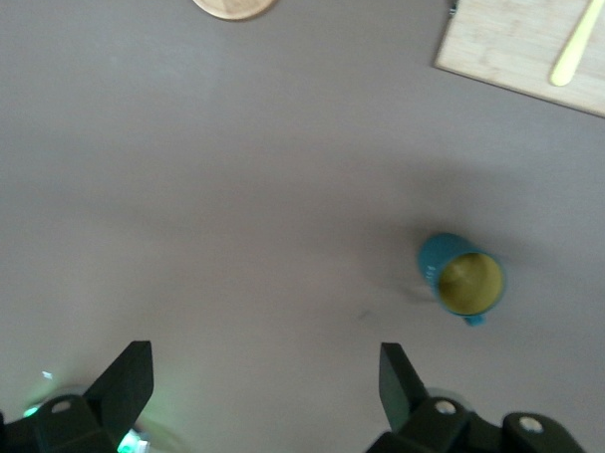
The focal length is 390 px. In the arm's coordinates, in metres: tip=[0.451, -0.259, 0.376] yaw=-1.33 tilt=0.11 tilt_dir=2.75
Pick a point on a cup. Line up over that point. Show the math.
Cup: at (464, 278)
Going straight down, the gripper lands at: (301, 213)
Gap right in the picture ≈ 0.218 m
Gap up in the picture ≈ -0.083 m
Picture right, in the arm's axes = (cos(yaw), sin(yaw)) = (cos(-1.33), sin(-1.33)) = (0.238, -0.971)
Picture up, in the arm's axes = (-sin(yaw), cos(yaw)) = (0.971, 0.238)
Move = gap right × picture right + gap up × picture up = 0.218 × (0.238, -0.971) + (-0.083) × (0.971, 0.238) = (-0.029, -0.231) m
New position = tip + move = (0.451, -0.259) + (-0.029, -0.231) = (0.422, -0.490) m
Length of the move = √((-0.029)² + (-0.231)²) = 0.233 m
Lined up before moving (within 0.02 m)? 0.233 ≥ 0.02, so no
